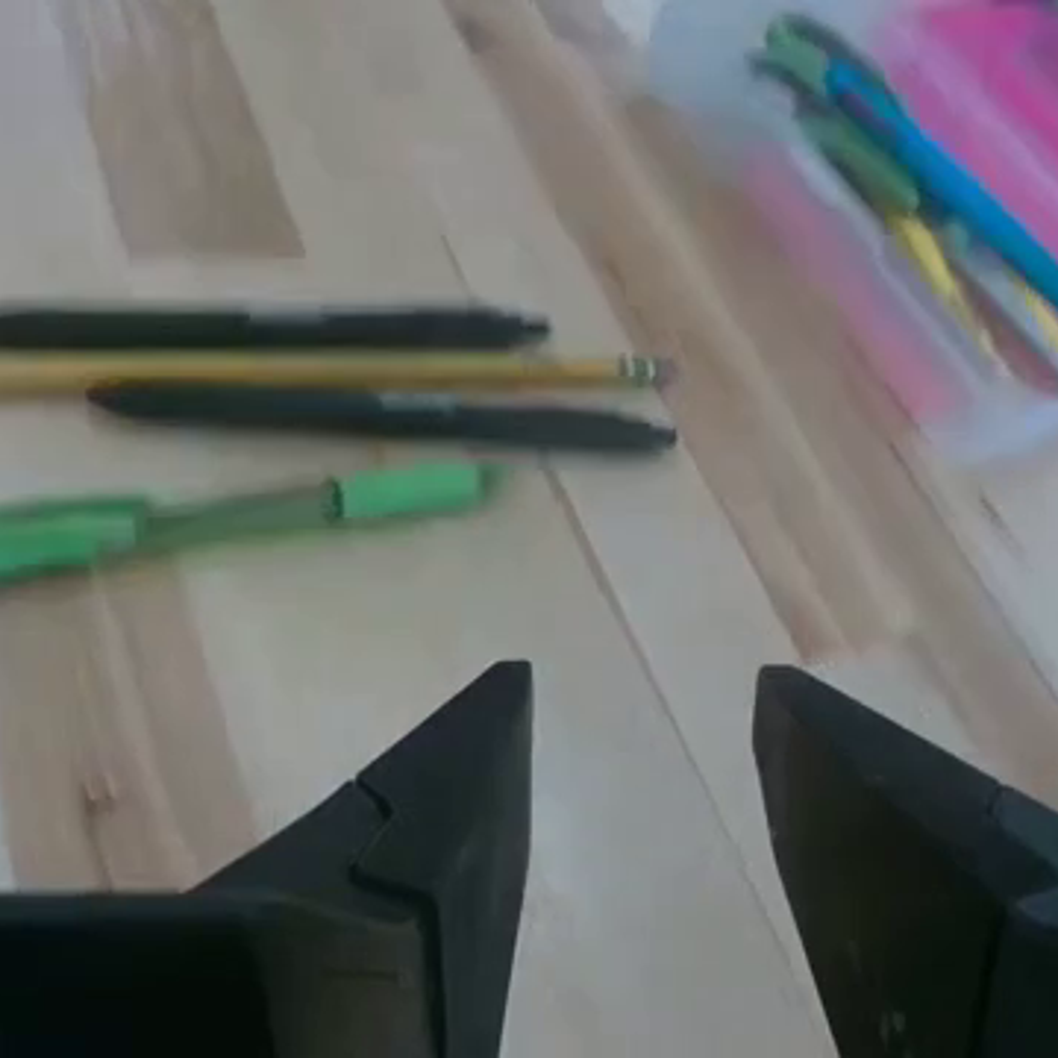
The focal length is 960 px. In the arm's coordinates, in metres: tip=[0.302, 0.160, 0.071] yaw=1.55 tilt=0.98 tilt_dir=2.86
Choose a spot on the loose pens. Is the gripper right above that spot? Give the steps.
Loose pens: pixel (409, 418)
Going straight down, the gripper lands at: (438, 881)
Gap right in the picture ≈ -0.016 m
Gap up in the picture ≈ 0.108 m
Picture right, in the arm's axes = (cos(yaw), sin(yaw)) = (cos(1.55), sin(1.55)) = (0.021, 1.000)
Picture up, in the arm's axes = (-sin(yaw), cos(yaw)) = (-1.000, 0.021)
Move = gap right × picture right + gap up × picture up = -0.016 × (0.021, 1.000) + 0.108 × (-1.000, 0.021) = (-0.108, -0.014) m
Goal = tip + move = (0.302, 0.160) + (-0.108, -0.014) = (0.194, 0.146) m
Distance to move = √((-0.108)² + (-0.014)²) = 0.109 m
Lined up (within 0.02 m)? 0.109 ≥ 0.02, so no
